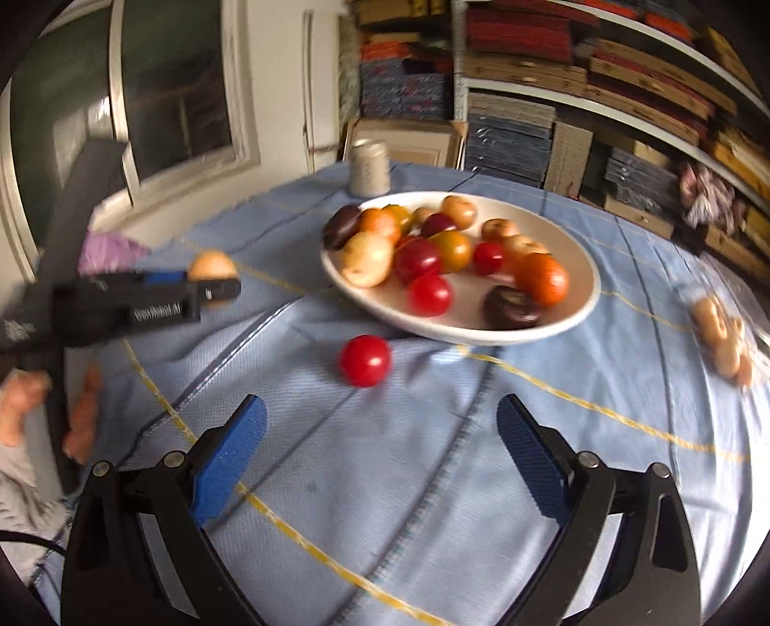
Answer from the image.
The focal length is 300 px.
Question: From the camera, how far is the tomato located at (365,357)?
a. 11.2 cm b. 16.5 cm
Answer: b

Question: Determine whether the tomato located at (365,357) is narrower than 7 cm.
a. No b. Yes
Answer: b

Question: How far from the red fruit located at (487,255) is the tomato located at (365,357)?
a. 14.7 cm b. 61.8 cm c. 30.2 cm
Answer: a

